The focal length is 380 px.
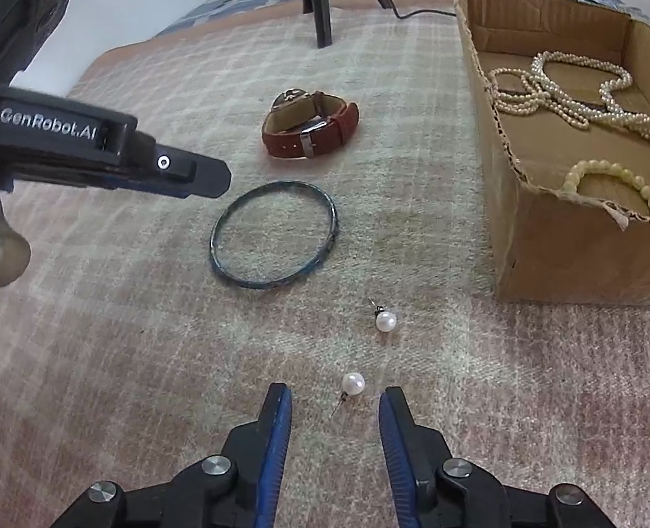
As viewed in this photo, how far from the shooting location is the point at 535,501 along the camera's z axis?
0.064 m

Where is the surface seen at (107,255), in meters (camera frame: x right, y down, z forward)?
(-0.144, -0.008, 0.223)

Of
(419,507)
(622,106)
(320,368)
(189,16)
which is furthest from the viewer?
(189,16)

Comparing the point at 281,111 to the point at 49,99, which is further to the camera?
the point at 281,111

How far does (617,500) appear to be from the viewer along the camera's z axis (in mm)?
89

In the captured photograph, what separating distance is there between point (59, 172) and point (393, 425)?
0.445 feet

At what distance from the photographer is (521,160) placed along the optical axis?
18.7cm

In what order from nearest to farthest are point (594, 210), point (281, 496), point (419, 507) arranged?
point (419, 507) < point (594, 210) < point (281, 496)

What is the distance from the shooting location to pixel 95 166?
0.103m

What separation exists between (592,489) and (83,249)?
0.322 meters

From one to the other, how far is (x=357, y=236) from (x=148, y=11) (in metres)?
0.858

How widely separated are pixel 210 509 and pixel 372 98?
0.868ft

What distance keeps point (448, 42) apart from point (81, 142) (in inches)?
13.14

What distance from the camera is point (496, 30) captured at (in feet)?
0.840

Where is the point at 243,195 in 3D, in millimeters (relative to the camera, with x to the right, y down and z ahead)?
(-48, -41, 222)

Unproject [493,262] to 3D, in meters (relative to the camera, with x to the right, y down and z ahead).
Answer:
(0.075, -0.002, 0.159)

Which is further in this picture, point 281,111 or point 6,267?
point 281,111

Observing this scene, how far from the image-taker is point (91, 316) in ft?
0.644

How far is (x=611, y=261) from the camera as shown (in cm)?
10.4

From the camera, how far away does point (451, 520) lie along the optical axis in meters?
0.061

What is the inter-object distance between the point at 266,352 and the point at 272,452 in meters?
0.078

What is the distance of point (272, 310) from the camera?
17.1 cm

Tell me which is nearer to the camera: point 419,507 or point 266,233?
point 419,507
